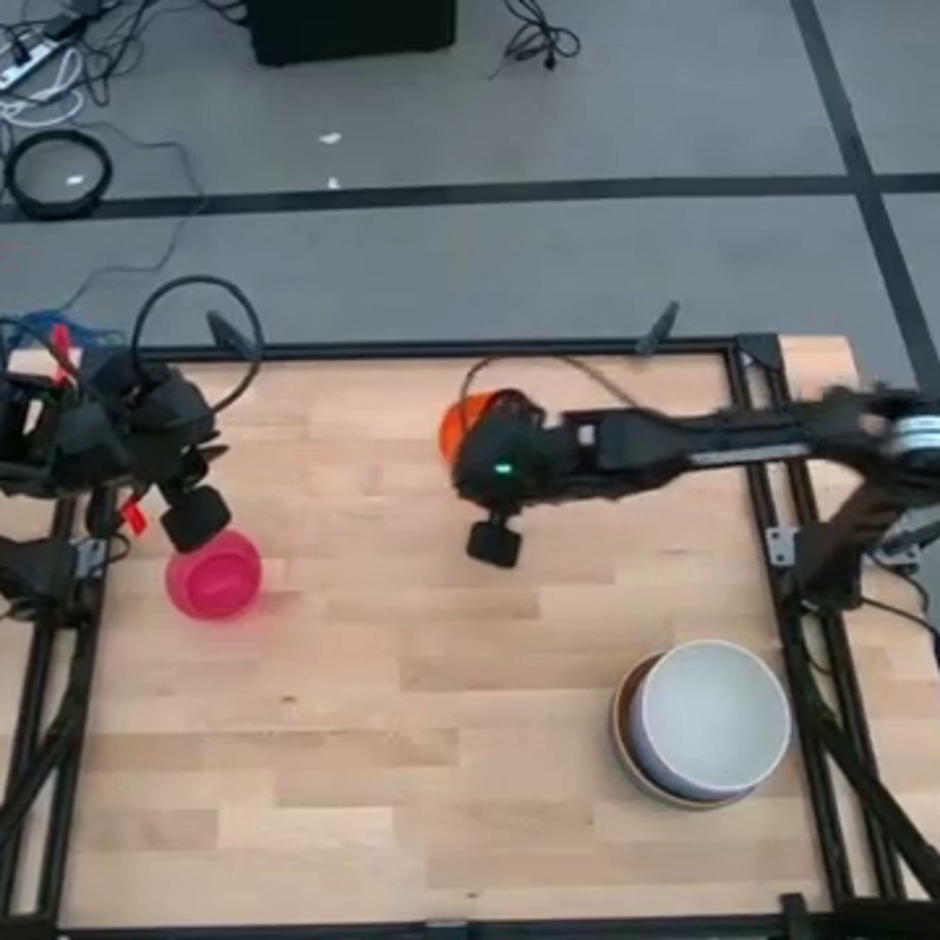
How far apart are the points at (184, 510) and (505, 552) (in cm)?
34.4
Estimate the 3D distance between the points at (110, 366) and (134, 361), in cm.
2.1
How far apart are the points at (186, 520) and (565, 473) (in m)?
0.34
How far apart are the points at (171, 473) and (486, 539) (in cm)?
33.0
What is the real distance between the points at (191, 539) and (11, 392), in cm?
19.0
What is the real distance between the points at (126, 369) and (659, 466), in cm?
48.0
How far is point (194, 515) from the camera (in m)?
0.71
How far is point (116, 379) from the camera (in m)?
0.74
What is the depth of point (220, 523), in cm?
71.1
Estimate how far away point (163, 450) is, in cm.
61.4
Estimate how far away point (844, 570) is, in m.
0.89
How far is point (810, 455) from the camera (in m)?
0.70
